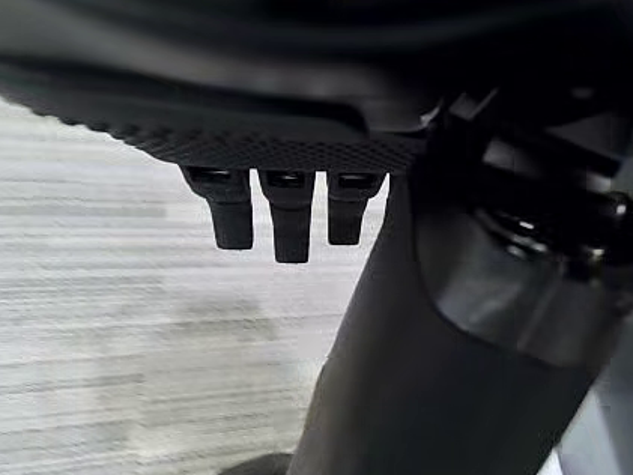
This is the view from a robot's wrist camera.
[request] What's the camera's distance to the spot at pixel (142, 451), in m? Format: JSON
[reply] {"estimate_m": 0.574}
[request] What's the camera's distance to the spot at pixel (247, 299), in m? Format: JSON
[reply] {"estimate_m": 0.677}
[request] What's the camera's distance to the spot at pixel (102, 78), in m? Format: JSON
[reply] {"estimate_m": 0.066}
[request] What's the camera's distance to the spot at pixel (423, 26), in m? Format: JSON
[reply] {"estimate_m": 0.059}
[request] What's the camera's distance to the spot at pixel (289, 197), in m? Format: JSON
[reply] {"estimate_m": 0.138}
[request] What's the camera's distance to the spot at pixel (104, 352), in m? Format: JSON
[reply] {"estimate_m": 0.611}
